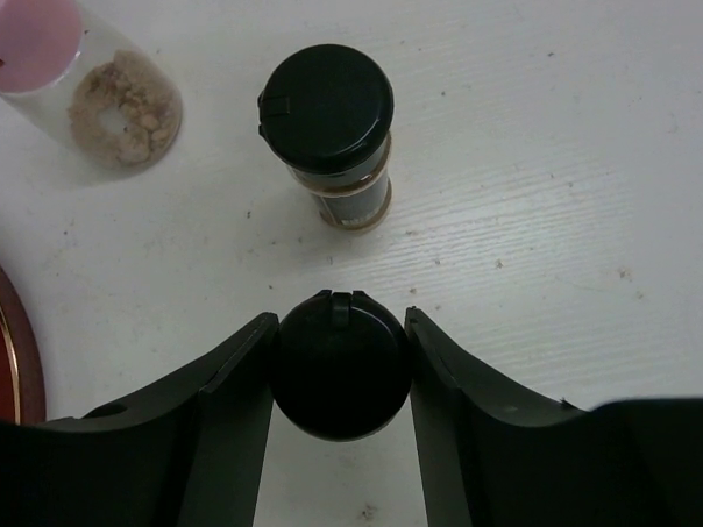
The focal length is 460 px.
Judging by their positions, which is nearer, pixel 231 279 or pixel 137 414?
pixel 137 414

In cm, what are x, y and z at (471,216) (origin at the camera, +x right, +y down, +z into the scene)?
(6.2, -2.4, 23.4)

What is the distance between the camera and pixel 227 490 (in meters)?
0.09

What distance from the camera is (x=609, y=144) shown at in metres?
0.23

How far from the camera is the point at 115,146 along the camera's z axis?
0.756ft

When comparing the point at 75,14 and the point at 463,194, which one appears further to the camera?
the point at 463,194

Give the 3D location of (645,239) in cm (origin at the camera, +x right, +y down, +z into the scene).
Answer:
(14.7, -1.2, 22.6)

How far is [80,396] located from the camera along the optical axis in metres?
0.24

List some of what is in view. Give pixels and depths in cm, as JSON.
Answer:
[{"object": "black-capped bottle", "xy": [338, 375], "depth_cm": 12.1}]

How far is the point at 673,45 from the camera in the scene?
0.778 feet

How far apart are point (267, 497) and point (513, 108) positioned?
9.25 inches

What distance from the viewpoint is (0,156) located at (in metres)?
0.26

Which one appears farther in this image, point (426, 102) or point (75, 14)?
point (426, 102)

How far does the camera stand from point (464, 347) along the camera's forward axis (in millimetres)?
226

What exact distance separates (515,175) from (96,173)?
0.23 meters

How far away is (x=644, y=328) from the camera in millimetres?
220

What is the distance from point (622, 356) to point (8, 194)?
1.107 feet

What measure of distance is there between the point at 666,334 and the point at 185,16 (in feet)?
1.01
